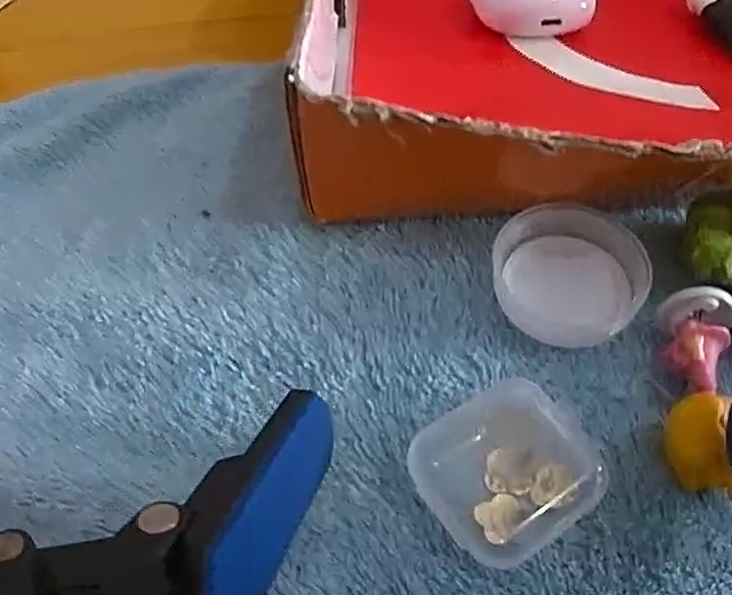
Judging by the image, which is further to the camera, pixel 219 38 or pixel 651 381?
pixel 219 38

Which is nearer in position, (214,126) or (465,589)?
(465,589)

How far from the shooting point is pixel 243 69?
22.2 cm

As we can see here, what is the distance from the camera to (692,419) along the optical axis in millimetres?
112

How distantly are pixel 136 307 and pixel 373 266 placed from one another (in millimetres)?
68

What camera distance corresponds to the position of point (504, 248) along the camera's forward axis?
0.15 meters

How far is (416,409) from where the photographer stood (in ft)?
0.45

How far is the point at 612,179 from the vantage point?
0.461ft

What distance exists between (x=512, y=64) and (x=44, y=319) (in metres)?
0.18

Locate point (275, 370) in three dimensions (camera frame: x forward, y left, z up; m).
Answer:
(0.146, 0.023, -0.018)

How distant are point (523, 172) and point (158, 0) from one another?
0.24 m

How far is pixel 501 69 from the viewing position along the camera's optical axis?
0.680 feet

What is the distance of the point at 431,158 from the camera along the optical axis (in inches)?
5.48

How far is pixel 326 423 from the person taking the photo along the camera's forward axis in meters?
0.12

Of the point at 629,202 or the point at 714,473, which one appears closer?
the point at 714,473

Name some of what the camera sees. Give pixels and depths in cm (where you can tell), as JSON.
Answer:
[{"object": "orange cardboard box", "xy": [429, 162], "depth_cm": 14.1}, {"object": "clear round dish", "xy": [571, 272]}]

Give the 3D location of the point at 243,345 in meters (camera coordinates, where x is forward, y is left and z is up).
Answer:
(0.151, 0.032, -0.012)

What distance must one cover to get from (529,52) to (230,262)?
0.14 meters
